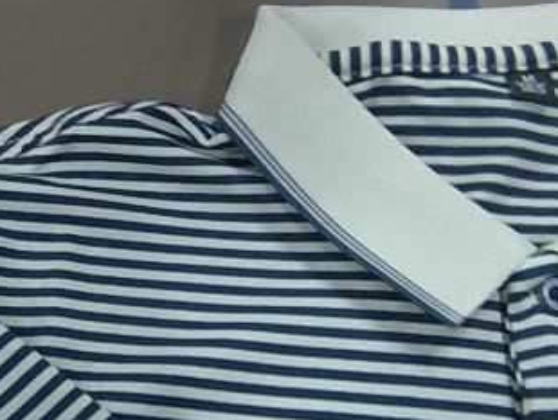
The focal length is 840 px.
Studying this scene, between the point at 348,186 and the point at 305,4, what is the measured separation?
7.8 cm

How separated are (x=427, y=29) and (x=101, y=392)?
0.16m

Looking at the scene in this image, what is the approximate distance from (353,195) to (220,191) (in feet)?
0.14

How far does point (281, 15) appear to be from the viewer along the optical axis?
28.6 cm

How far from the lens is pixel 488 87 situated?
29.0 centimetres

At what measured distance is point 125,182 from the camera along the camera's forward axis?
26.4cm

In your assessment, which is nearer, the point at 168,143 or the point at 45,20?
the point at 168,143

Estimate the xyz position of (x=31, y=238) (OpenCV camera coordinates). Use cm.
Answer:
(-7.6, 0.9, 25.3)

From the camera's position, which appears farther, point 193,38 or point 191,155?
point 193,38

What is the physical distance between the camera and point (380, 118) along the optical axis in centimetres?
28.4

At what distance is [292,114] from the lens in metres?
0.27

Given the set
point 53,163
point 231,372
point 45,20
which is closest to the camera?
point 231,372

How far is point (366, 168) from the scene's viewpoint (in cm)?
26.9

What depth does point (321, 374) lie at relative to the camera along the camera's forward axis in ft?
0.80

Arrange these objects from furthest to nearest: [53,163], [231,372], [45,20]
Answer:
[45,20]
[53,163]
[231,372]

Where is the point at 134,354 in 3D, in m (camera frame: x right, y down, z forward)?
(-0.043, 0.042, 0.242)

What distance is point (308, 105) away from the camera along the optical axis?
27.2 centimetres

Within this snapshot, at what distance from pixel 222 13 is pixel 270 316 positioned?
11.4 centimetres

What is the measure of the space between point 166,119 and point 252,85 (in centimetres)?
3.0

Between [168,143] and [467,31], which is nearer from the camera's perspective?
[168,143]

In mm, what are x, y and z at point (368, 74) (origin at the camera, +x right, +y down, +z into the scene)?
(29, -44, 285)

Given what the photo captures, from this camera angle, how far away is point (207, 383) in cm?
23.9
